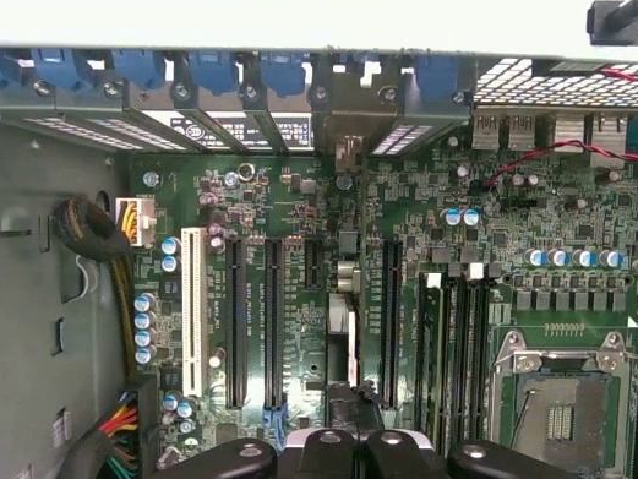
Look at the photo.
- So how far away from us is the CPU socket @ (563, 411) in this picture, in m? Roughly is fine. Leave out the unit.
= 0.26
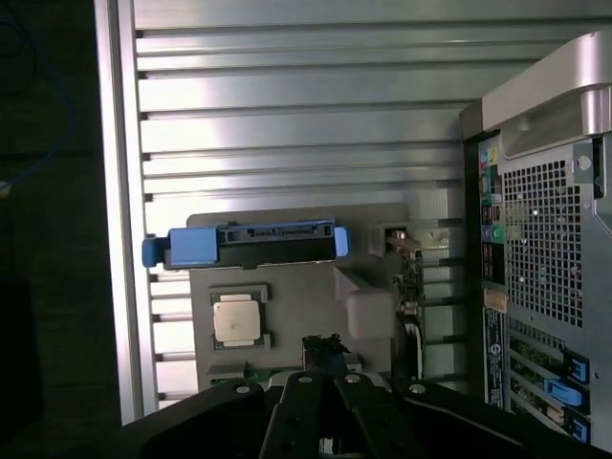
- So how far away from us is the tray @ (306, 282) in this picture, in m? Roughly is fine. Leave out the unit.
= 0.37
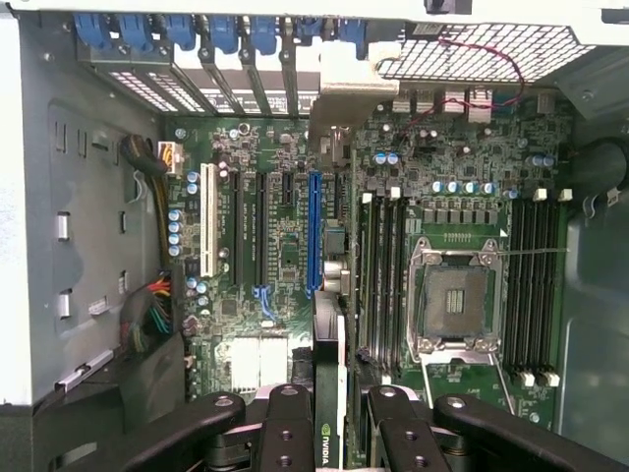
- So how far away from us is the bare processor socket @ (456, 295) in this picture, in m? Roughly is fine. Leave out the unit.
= 0.31
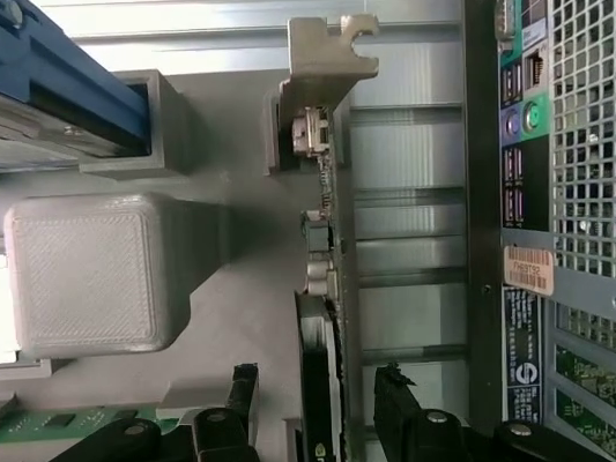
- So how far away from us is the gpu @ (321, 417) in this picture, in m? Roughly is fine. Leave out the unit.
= 0.15
